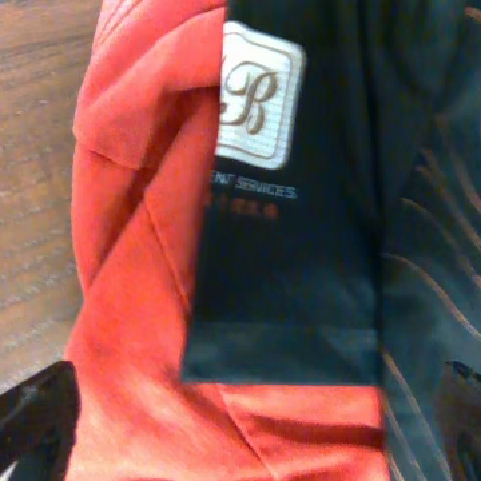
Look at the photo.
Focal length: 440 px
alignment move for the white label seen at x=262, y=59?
right by 0.001 m and up by 0.066 m
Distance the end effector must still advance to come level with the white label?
0.061 m
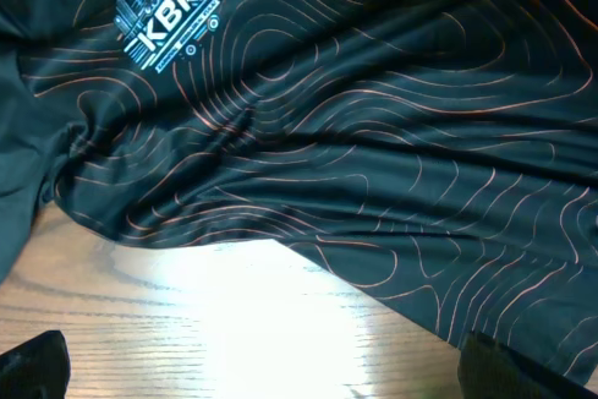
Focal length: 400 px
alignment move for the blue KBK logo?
left by 0.067 m and up by 0.078 m
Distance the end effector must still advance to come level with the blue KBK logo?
0.221 m
